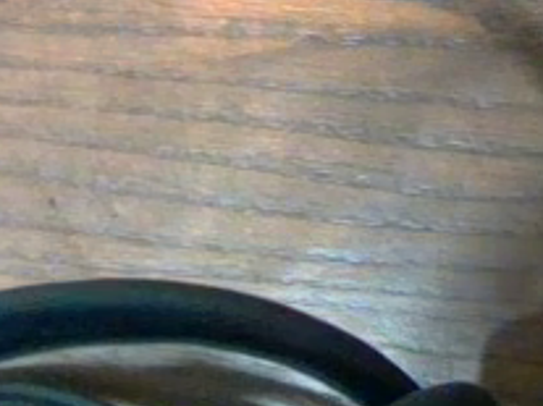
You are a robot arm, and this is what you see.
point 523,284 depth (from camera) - 10 centimetres
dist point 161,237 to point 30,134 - 3 centimetres
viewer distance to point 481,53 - 11 centimetres
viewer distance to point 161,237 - 12 centimetres
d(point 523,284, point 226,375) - 4 centimetres
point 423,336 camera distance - 11 centimetres
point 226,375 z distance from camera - 12 centimetres
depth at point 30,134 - 13 centimetres
